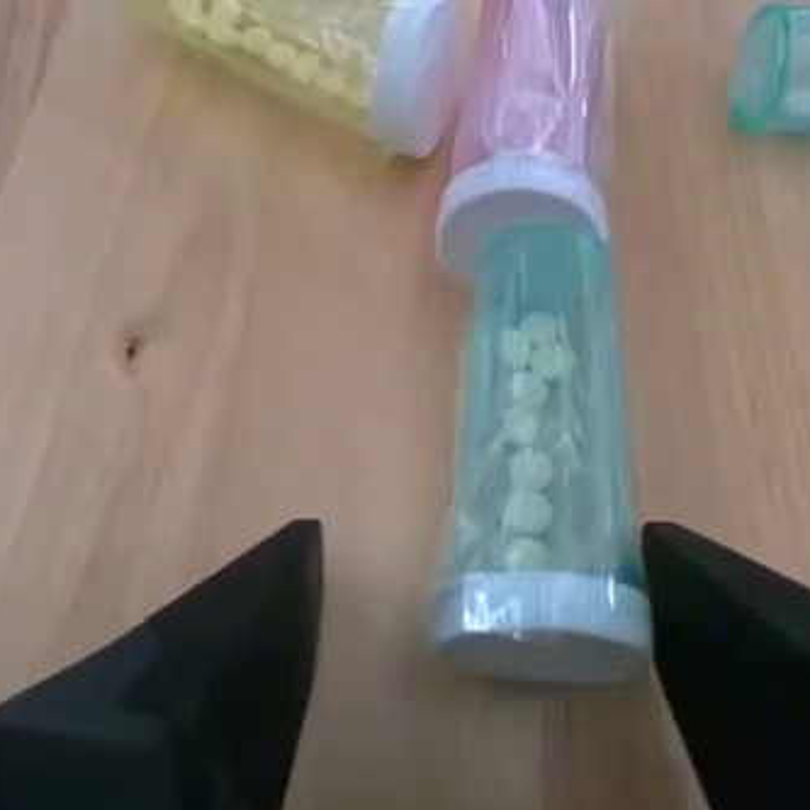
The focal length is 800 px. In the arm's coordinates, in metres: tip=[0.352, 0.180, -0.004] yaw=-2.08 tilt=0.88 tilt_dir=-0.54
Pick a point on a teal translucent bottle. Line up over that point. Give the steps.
Teal translucent bottle: pixel (536, 439)
Spot straight below the gripper: (492, 569)
Error right in the picture ≈ 0.005 m
Error up in the picture ≈ 0.012 m
Picture right, in the arm's axes = (cos(yaw), sin(yaw)) = (cos(-2.08), sin(-2.08)) = (-0.487, -0.873)
Picture up, in the arm's axes = (-sin(yaw), cos(yaw)) = (0.873, -0.487)
Move = error right × picture right + error up × picture up = 0.005 × (-0.487, -0.873) + 0.012 × (0.873, -0.487) = (0.008, -0.010) m
Target = tip + move = (0.352, 0.180) + (0.008, -0.010) = (0.360, 0.170) m
Distance to move = √(0.008² + (-0.010)²) = 0.013 m
Lined up before the move (within 0.02 m)? 0.013 < 0.02, so yes
